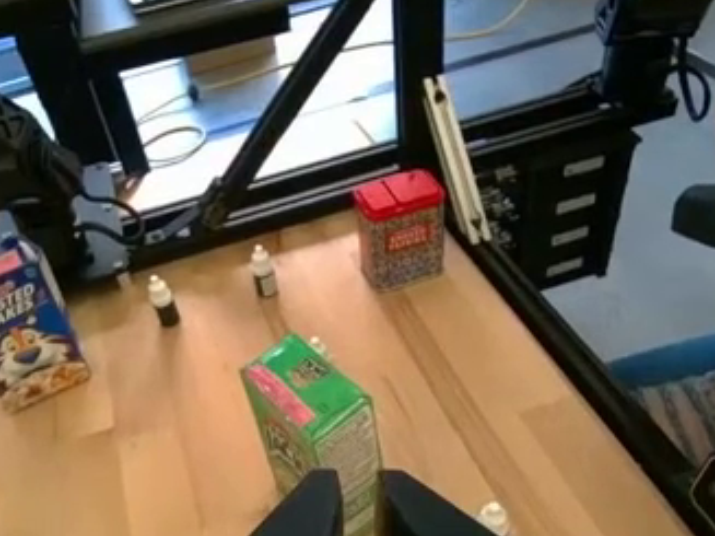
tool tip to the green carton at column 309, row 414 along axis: 0.242 m
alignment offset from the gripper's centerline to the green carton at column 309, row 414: right 0.001 m, down 0.088 m
